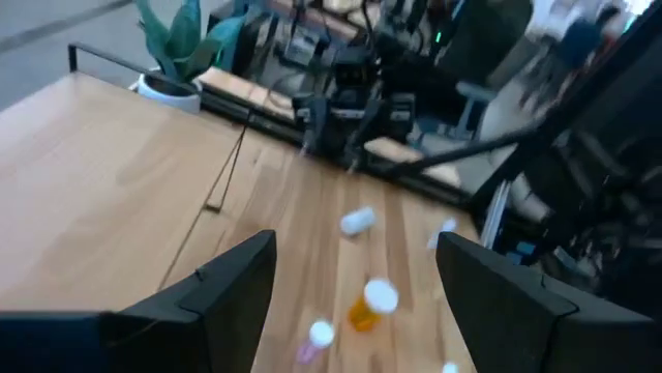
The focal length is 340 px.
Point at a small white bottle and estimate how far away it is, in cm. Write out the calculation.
Position in the image: (359, 219)
Endpoints: (341, 229), (373, 213)
Apparent size = √((373 - 341)² + (229 - 213)²) = 36 px
Real size ≈ 6.6 cm
Depth = focal length · real size / apparent size = 340 · 6.6 / 36 = 62.3 cm
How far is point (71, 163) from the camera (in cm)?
29.3
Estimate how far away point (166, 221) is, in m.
0.29
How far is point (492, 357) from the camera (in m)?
0.08
